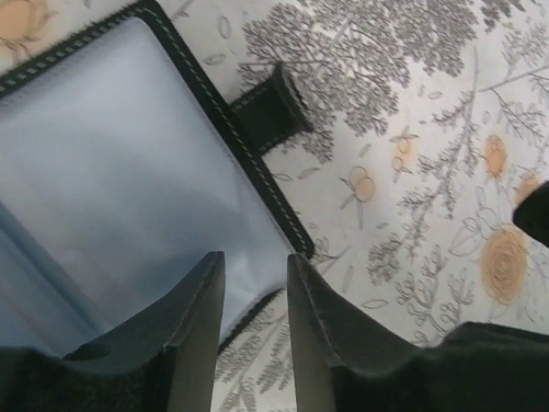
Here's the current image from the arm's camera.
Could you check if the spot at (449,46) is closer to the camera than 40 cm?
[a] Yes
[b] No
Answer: a
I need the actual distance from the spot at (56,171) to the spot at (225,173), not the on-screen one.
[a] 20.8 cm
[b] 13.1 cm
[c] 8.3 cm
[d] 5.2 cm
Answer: d
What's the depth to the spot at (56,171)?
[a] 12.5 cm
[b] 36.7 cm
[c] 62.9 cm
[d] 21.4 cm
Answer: a
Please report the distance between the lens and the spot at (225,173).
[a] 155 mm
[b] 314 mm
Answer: a
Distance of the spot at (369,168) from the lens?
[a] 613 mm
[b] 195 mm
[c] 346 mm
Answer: b
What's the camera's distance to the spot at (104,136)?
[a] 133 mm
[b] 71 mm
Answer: a
